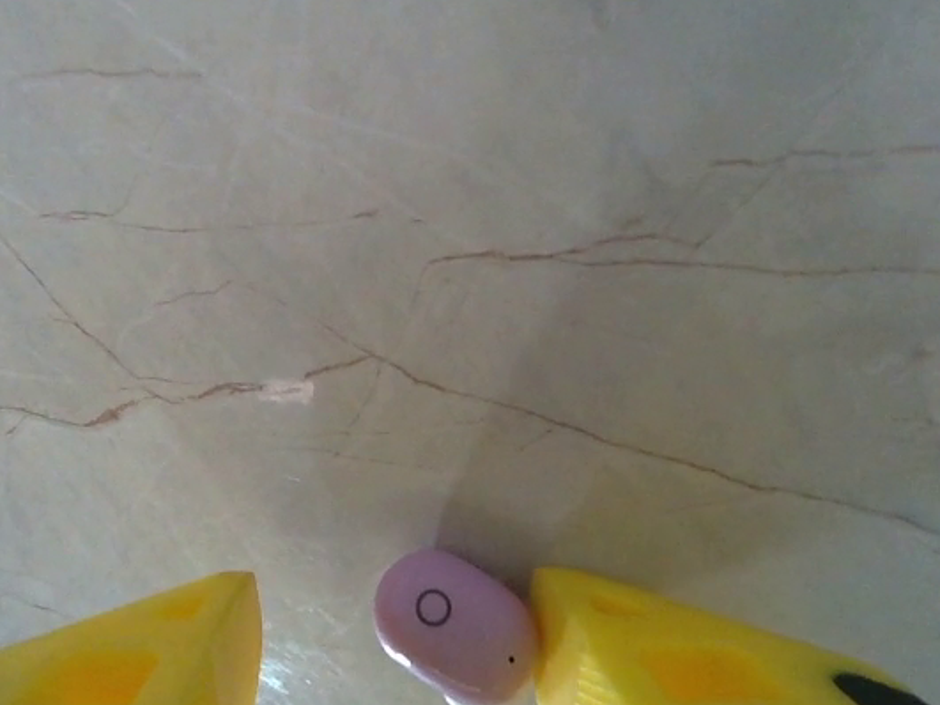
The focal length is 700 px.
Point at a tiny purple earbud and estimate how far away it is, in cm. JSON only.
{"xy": [452, 626], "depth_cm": 8.7}
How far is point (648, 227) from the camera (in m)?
0.065
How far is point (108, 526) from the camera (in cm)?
11.7
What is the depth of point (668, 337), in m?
0.069
